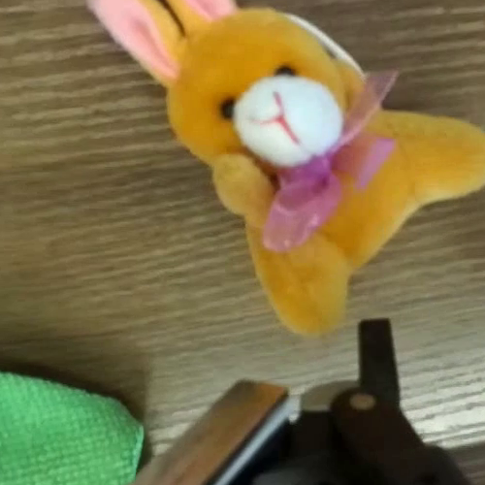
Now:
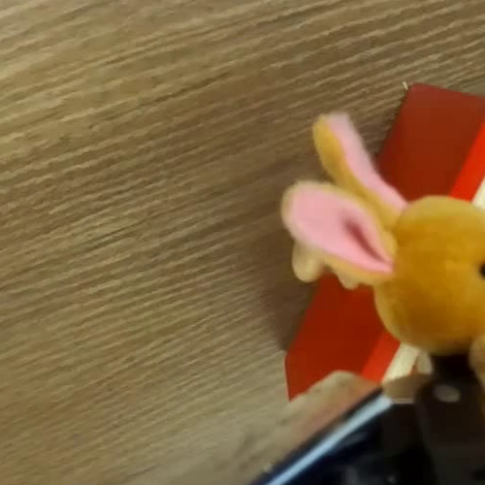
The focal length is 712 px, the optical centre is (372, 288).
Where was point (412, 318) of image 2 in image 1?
moved
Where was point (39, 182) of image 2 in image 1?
out of view
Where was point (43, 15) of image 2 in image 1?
out of view
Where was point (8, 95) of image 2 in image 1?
out of view
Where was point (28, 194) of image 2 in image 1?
out of view
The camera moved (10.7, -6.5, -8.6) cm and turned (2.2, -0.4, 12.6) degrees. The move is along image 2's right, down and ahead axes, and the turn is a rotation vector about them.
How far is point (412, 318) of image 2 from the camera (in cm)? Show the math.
Match in image 1: it moved, so can't triangulate
Depth by eye ≈ 14.1 cm
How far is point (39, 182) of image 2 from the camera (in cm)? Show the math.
Match in image 1: out of view, so can't triangulate
Depth by eye ≈ 23.4 cm
